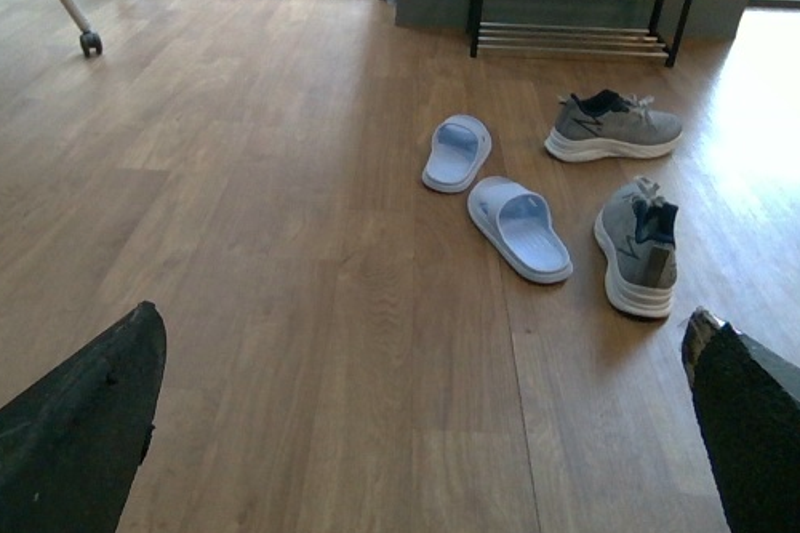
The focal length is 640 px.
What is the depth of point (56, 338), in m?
0.784
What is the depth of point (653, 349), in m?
0.770
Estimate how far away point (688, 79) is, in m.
1.423
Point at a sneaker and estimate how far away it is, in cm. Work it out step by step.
Position in the image: (605, 125)
Opposite edges: (555, 127), (679, 121)
Span in the image = √((679 − 555)² + (127 − 121)²) = 124 px
Actual span ≈ 22.8 cm
Distance = focal length × actual span ÷ span in the image = 640 × 22.8 ÷ 124 = 117.7 cm
